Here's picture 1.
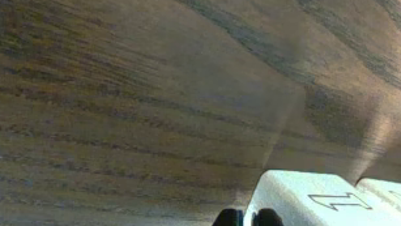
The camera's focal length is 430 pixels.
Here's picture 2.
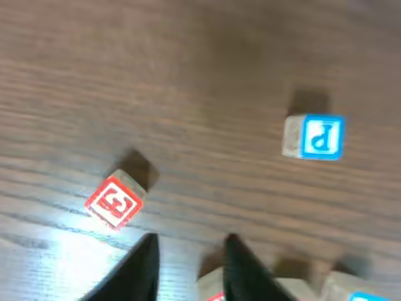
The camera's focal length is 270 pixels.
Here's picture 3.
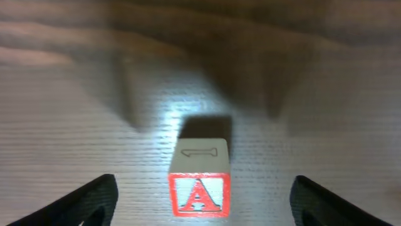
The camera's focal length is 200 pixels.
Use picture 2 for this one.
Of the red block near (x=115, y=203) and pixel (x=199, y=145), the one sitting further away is pixel (x=199, y=145).
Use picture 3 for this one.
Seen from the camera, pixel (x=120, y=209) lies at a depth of 148 millimeters.
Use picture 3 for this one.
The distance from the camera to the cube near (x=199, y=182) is 93 millimeters.
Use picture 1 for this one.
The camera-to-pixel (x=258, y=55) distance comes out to 92 millimeters.
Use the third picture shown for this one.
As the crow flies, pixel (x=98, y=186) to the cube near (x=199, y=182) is 42 millimeters.
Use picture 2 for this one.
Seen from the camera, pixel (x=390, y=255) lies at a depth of 238 millimeters.
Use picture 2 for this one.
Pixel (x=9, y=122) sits 196 millimeters from the camera.
